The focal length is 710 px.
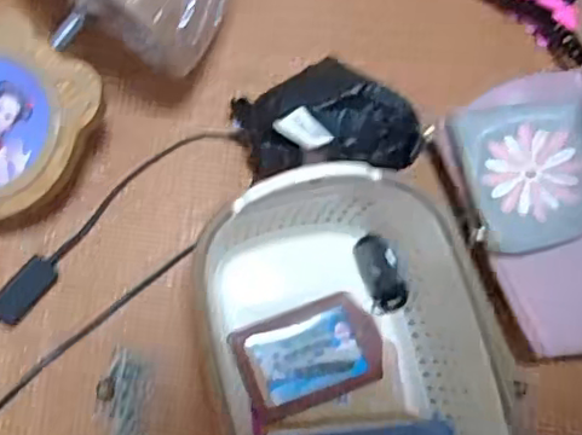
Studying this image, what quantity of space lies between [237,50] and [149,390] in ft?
0.98

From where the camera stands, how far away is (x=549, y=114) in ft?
1.90

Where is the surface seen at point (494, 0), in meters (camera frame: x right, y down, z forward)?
(0.169, -0.188, 0.647)

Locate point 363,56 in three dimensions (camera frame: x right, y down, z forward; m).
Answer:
(0.061, -0.145, 0.650)

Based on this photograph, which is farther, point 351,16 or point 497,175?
point 351,16

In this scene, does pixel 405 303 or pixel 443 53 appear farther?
pixel 443 53

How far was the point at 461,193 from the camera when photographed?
58.6 cm

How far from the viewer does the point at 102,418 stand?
531 mm

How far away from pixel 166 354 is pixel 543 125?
1.096 ft

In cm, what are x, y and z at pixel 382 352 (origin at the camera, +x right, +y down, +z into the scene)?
(6.5, 10.2, 57.7)

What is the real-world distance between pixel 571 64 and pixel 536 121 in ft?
0.31

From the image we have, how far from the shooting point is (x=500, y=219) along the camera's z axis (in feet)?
1.89

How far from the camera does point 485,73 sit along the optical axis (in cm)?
65.7

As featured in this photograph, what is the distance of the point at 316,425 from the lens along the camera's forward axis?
0.54m

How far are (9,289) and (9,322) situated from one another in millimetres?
25

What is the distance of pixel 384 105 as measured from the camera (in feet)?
1.89

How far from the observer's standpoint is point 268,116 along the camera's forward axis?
0.57 metres

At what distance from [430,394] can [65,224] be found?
0.998ft

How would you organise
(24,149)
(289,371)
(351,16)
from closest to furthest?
(24,149) < (289,371) < (351,16)

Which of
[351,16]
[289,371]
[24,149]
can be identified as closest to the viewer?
[24,149]

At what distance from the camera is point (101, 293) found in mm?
555

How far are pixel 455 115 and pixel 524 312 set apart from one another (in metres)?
0.16

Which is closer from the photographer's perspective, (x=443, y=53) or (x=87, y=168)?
(x=87, y=168)
